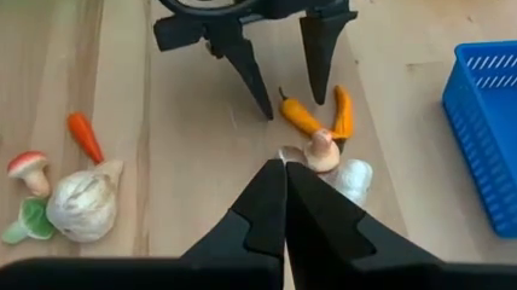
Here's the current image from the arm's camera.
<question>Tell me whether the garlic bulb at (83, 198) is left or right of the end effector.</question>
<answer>Left, as far as I can tell.</answer>
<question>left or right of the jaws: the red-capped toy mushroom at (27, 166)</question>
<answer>I'm going with left.</answer>
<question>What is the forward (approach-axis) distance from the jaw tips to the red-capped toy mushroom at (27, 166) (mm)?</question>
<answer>147 mm ahead.</answer>
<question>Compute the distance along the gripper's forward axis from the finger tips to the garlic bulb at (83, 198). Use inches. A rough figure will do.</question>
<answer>4 in.</answer>
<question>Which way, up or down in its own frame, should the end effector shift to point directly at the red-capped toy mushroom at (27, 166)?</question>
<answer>It's down.</answer>
